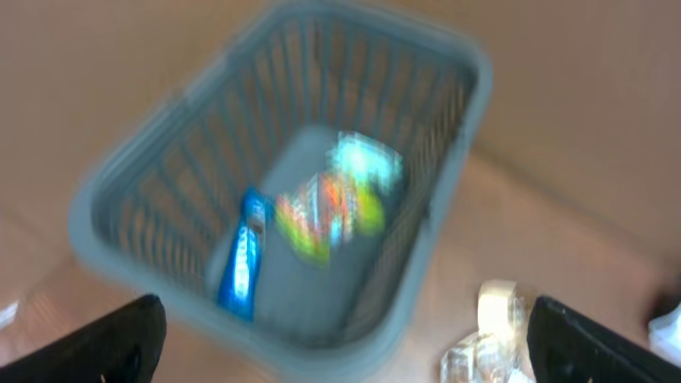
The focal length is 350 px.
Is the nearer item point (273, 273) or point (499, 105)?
point (273, 273)

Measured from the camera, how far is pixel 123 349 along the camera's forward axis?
0.254 feet

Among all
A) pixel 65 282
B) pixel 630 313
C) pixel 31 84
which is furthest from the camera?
pixel 630 313

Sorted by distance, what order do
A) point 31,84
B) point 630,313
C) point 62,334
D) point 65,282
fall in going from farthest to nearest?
point 630,313 > point 65,282 > point 62,334 > point 31,84

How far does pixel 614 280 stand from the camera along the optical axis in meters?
0.597

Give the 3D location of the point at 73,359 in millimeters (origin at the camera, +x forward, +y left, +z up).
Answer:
(64, 51, -31)

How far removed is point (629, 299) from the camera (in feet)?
1.907

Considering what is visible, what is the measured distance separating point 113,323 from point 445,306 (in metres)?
0.546

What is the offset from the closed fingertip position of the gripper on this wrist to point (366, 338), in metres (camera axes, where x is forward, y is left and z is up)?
(0.158, -0.019, -0.074)

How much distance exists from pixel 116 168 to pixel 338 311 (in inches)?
13.35

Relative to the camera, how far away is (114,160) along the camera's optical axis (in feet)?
1.051

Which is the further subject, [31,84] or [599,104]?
[599,104]

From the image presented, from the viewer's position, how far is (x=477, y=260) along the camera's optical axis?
1.959ft

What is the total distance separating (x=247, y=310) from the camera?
46.8 cm

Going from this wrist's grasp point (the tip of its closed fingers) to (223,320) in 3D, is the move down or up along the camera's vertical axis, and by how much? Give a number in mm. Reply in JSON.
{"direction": "down", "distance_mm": 61}

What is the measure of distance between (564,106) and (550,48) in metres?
0.098

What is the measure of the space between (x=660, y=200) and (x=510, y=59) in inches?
12.99

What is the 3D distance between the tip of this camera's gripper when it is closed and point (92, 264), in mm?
261

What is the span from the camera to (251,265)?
1.618 feet

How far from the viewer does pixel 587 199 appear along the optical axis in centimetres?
62.4

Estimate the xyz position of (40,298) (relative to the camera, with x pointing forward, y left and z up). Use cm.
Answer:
(51.4, 45.3, -15.9)

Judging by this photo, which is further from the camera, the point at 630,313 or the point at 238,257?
the point at 630,313

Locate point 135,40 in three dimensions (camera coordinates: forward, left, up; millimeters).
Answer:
(462, 279, 205)

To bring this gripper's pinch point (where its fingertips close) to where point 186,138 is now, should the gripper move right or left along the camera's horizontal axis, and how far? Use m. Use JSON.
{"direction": "left", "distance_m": 0.171}

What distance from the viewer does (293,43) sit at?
503 millimetres

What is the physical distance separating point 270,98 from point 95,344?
0.478m

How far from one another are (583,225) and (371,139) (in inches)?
17.09
